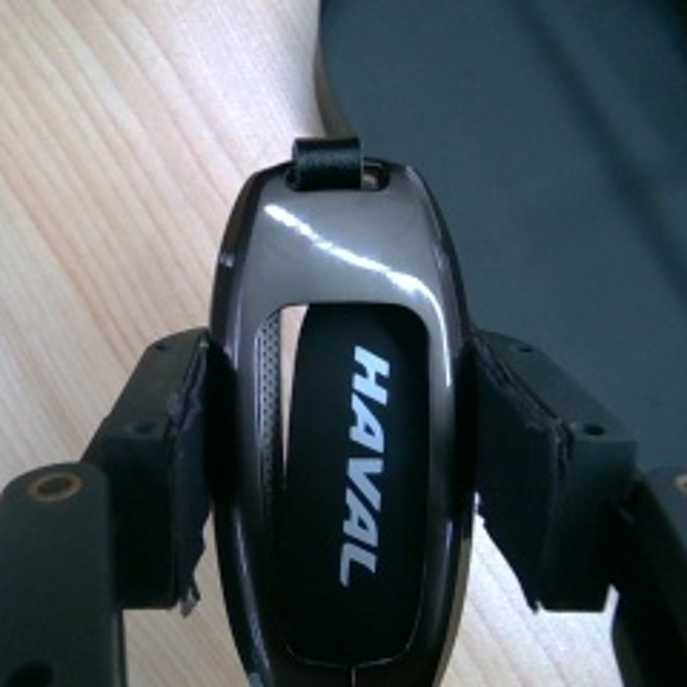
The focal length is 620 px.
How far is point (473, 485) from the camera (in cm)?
8.8
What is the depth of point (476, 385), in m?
0.086
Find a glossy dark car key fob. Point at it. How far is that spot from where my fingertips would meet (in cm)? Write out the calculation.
Where the fingertips would meet: at (334, 379), depth ≈ 11.2 cm
Glossy dark car key fob: at (342, 465), depth ≈ 8.4 cm
Ahead = object depth - fingertip depth = 8.4 - 11.2 = -2.8 cm
Right of the fingertips ≈ -0.1 cm
Down from the fingertips ≈ 1.0 cm
Straight-line distance = sqrt(ahead^2 + right^2 + down^2) = sqrt((-2.8)^2 + (-0.1)^2 + 1.0^2) = 3.0 cm
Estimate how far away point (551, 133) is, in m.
0.240
